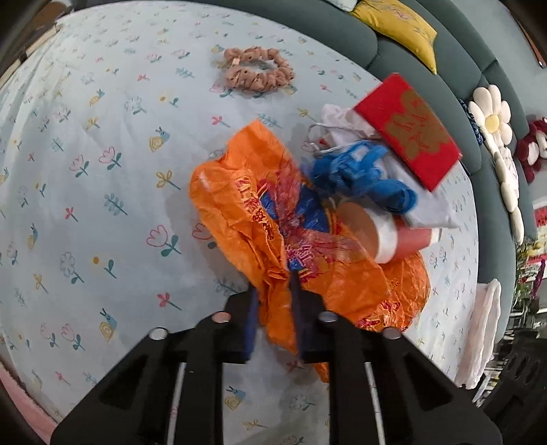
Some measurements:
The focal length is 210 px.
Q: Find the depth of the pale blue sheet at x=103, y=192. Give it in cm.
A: 11.0 cm
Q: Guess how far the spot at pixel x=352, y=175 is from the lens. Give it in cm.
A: 11.8 cm
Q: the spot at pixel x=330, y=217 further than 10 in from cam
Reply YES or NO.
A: NO
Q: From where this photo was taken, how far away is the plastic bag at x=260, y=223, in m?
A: 0.115 m
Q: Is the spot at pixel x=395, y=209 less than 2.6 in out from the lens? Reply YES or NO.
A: NO
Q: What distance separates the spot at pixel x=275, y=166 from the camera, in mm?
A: 140 mm
